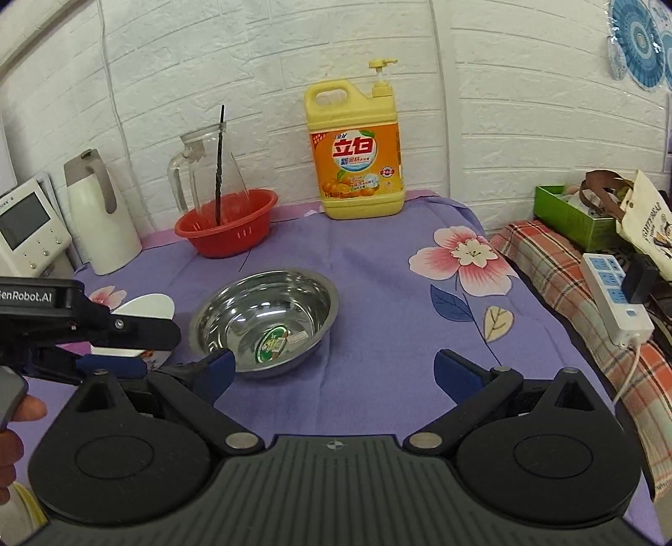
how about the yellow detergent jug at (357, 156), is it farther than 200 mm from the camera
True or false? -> True.
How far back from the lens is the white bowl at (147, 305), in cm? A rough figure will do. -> 32 cm.
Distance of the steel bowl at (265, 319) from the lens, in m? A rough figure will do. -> 0.32 m.
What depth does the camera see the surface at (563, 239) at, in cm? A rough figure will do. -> 51 cm.
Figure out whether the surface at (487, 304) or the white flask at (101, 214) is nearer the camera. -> The surface at (487, 304).
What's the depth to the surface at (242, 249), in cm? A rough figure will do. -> 49 cm.
